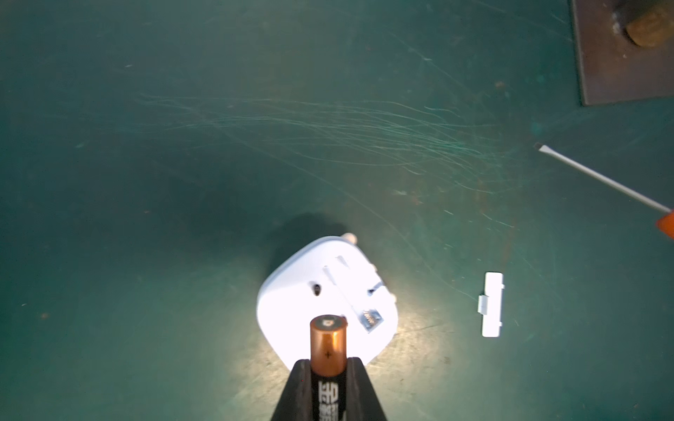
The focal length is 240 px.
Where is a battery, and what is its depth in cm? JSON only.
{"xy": [328, 326], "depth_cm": 8.4}
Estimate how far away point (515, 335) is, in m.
0.225
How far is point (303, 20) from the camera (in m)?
0.201
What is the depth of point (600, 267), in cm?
23.5
